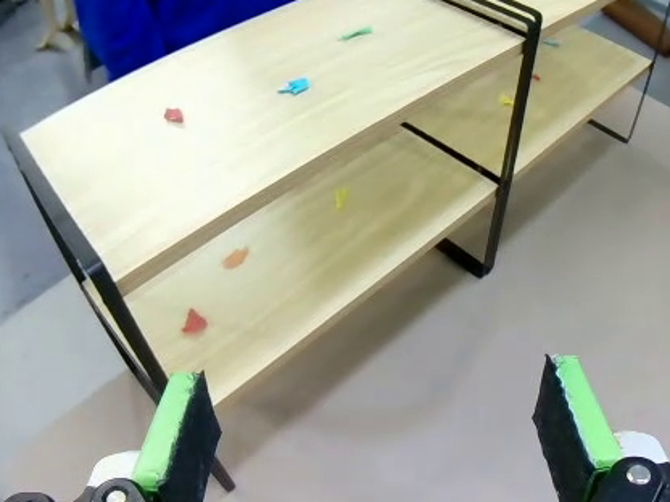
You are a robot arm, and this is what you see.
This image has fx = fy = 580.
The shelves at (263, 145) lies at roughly 38.7 cm from the camera.
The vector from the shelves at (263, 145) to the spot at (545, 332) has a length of 44.7 cm.
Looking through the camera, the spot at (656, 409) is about 58.9 cm away.
